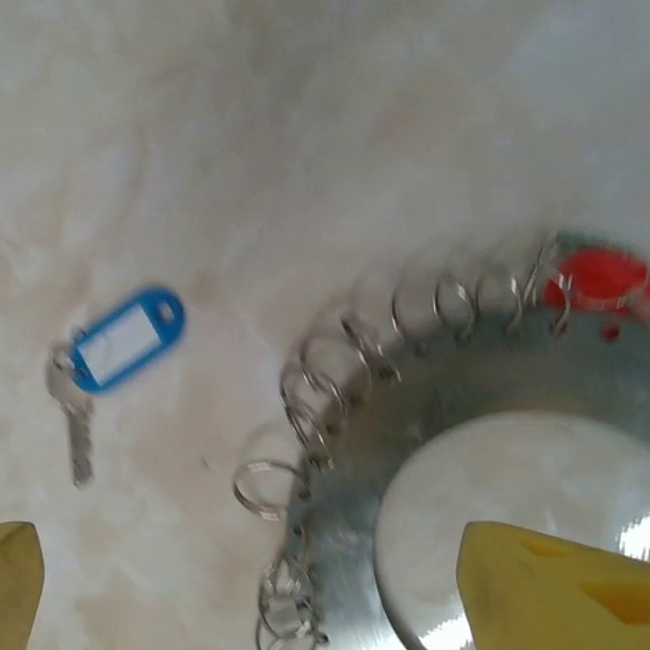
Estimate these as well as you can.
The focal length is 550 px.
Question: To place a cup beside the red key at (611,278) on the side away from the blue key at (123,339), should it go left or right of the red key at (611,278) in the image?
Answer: right

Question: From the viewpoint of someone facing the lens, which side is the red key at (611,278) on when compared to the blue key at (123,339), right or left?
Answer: left

